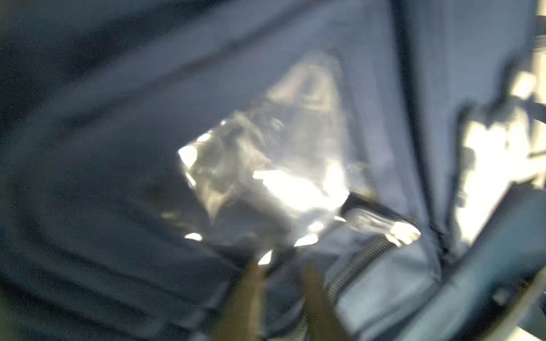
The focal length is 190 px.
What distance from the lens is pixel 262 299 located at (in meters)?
0.07

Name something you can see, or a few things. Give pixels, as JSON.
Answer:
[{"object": "clear crinkled packet", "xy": [266, 177]}]

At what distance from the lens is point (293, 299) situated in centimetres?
6.8

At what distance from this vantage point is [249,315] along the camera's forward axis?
69mm

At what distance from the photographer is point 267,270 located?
12.7 cm

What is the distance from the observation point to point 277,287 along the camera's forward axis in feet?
0.44
